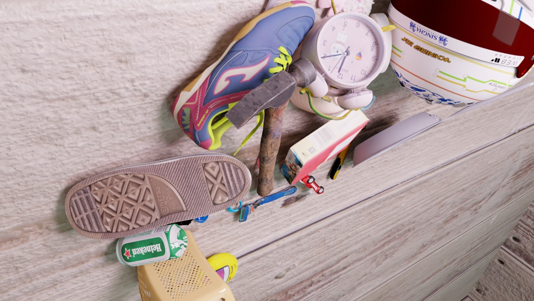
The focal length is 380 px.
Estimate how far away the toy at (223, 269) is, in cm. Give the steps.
Edge pixels: (212, 255), (232, 278)
True span ≈ 6.2 cm
Span in pixels = sqrt((232 - 212)^2 + (278 - 255)^2) = 30 px
Distance = focal length * true span / span in pixels = 380 * 6.2 / 30 = 78.5 cm
